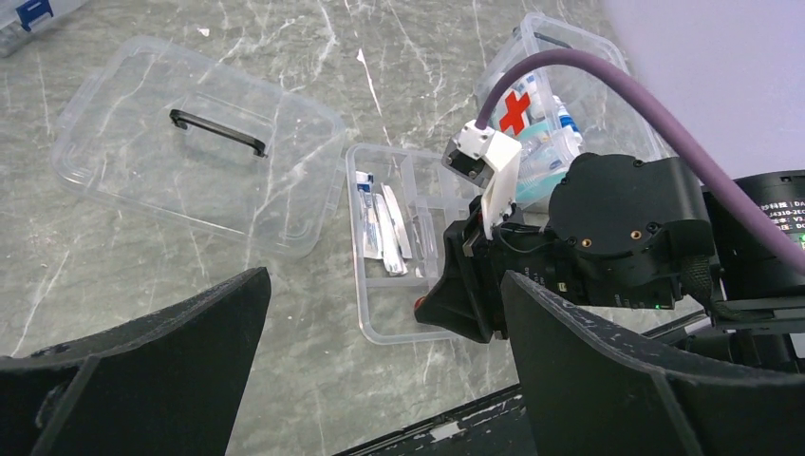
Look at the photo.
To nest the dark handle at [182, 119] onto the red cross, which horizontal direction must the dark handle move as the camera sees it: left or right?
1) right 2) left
1

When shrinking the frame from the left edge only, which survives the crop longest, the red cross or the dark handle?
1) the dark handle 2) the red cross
2

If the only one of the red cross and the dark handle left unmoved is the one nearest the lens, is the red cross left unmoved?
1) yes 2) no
2

